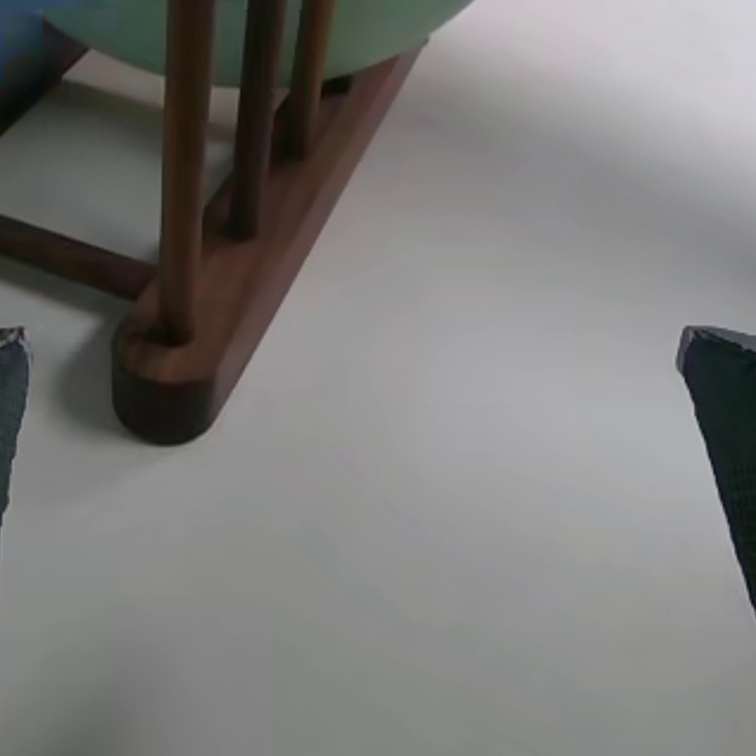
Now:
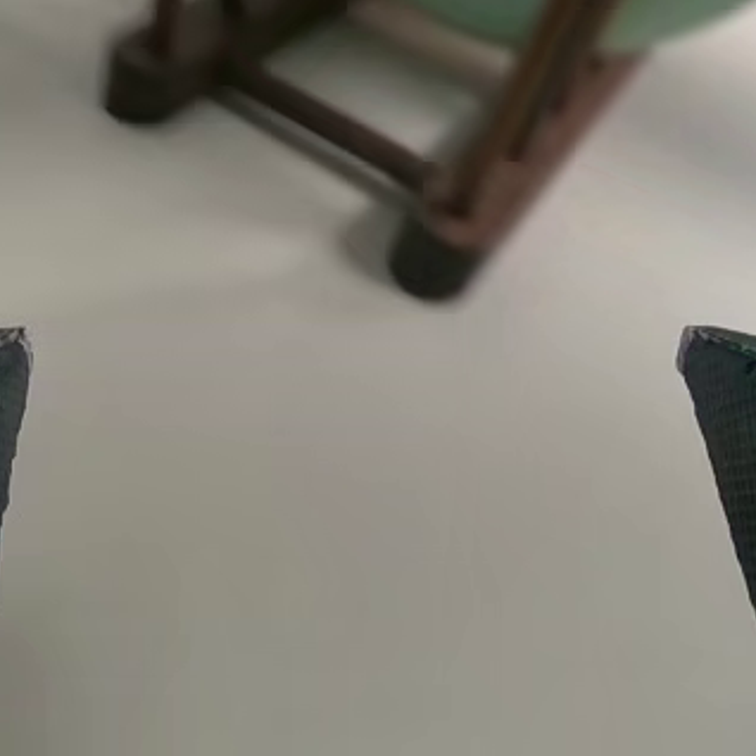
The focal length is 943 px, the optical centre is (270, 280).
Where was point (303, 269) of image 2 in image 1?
hidden
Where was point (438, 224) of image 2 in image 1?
[148, 361]
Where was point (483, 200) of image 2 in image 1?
[201, 313]
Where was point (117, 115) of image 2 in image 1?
out of view
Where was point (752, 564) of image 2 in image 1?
on the gripper
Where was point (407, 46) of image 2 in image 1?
[140, 107]
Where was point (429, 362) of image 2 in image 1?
[169, 530]
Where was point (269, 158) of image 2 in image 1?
out of view
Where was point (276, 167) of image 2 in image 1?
out of view
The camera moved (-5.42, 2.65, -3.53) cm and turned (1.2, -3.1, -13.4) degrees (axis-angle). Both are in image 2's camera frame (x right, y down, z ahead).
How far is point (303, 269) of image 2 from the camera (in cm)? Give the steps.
Same point in image 1: hidden, so can't triangulate
Depth by eye ~ 21.6 cm
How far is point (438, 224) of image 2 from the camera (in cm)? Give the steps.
Same point in image 1: (148, 361)
Lens distortion: small
With the camera's turn undone = (148, 361) rotated by (-1.2, 3.1, 13.4) degrees = (181, 356)
Disparity in x = 181 - 438 = -257 px
Pixels from centre = 181 - 270 = -89 px
Depth = (focal length * move right - pixels from centre * move ahead) / disparity = (943 * (-5.42) - (-89) * (-3.53)) / (-257) = (-5111.06 - 314.17) / (-257) = -5425.23 / (-257) = 21.1 cm
